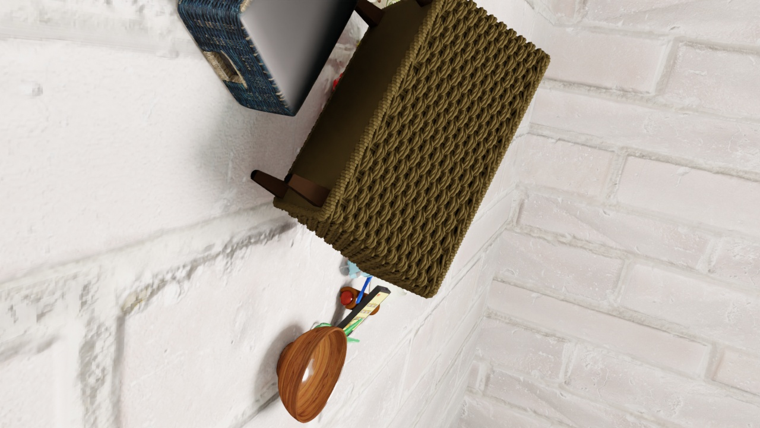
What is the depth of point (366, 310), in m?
0.982
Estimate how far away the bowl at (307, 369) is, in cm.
83.3
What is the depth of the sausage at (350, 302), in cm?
103.3
